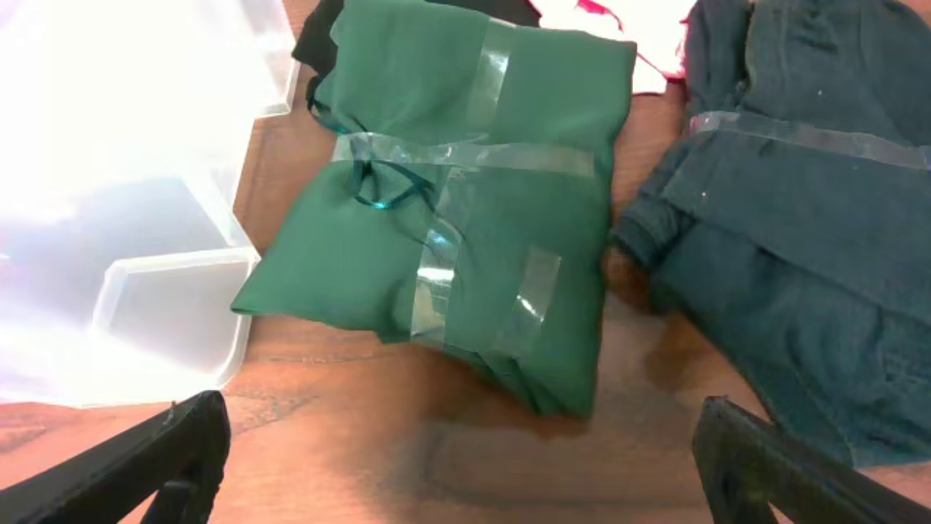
- Turn this picture through a half turn: is the black garment at (774,227) then on the right or left of it?
- Left.
- Suppose the arm on whichever side of the frame is closer handles the pink garment at (626,21). Is that the left-side arm?
- No.
- Imagine arms parked at each side of the frame. Which arm, left or right, would need to stretch more to reach the pink garment at (626,21)?
- Left.
